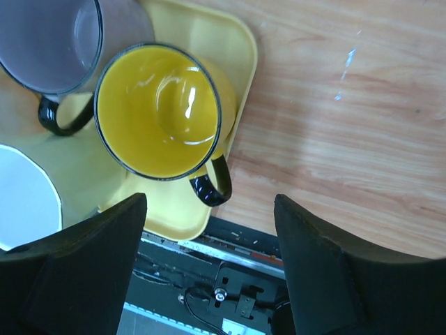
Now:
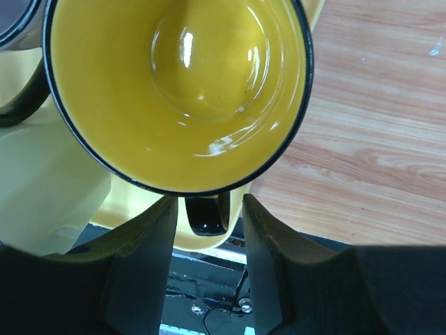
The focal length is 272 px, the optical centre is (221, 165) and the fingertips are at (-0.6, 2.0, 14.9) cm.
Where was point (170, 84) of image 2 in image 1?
[168, 121]
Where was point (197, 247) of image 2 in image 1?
[181, 238]
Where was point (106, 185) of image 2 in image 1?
[114, 183]
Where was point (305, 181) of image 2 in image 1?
[260, 188]
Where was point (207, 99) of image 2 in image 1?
[191, 131]
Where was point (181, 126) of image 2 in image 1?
[164, 143]
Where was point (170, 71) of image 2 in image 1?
[169, 114]
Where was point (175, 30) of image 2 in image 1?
[174, 89]
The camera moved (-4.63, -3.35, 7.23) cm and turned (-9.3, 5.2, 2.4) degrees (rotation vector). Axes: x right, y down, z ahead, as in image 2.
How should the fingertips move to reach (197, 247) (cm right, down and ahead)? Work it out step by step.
Same point in image 1: (181, 238)
Lens distortion: small
Corrected for the turn = (181, 238) rotated by (9.3, -5.2, -2.4) degrees = (159, 195)
Parallax in y = 195 − 247 = -52 px
Pixels from centre = 195 − 165 = 30 px
Depth = (focal length × move down − pixels from centre × move ahead) ÷ parallax = (272 × (-3.35) − 30 × 7.23) ÷ (-52) = (-911.2 − 216.9) ÷ (-52) = -1128.1 ÷ (-52) = 21.7 cm
Right of the camera = (x − centre x) × depth ÷ focal length = (197 − 221) × 21.7 ÷ 272 = -1.9 cm
Down from the camera = (y − centre y) × depth ÷ focal length = (247 − 165) × 21.7 ÷ 272 = 6.5 cm
From the fingertips = (right, down, depth) − fingertips = (-1.9, 6.5, 21.7) − (-0.6, 2.0, 14.9) = (-1.3, 4.5, 6.8) cm
Would the fingertips close on that exact spot? no
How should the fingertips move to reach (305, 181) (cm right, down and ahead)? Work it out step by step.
Same point in image 1: (260, 188)
Lens distortion: small
Corrected for the turn = (260, 188) rotated by (9.3, -5.2, -2.4) degrees = (235, 143)
Parallax in x = 235 − 305 = -70 px
Pixels from centre = 235 − 221 = 14 px
Depth = (focal length × move right − pixels from centre × move ahead) ÷ parallax = (272 × (-4.63) − 14 × 7.23) ÷ (-70) = (-1259.36 − 101.22) ÷ (-70) = -1360.58 ÷ (-70) = 19.4 cm
Right of the camera = (x − centre x) × depth ÷ focal length = (305 − 221) × 19.4 ÷ 272 = 6.0 cm
Down from the camera = (y − centre y) × depth ÷ focal length = (181 − 165) × 19.4 ÷ 272 = 1.1 cm
From the fingertips = (right, down, depth) − fingertips = (6.0, 1.1, 19.4) − (-0.6, 2.0, 14.9) = (6.6, -0.9, 4.5) cm
Would the fingertips close on that exact spot? no
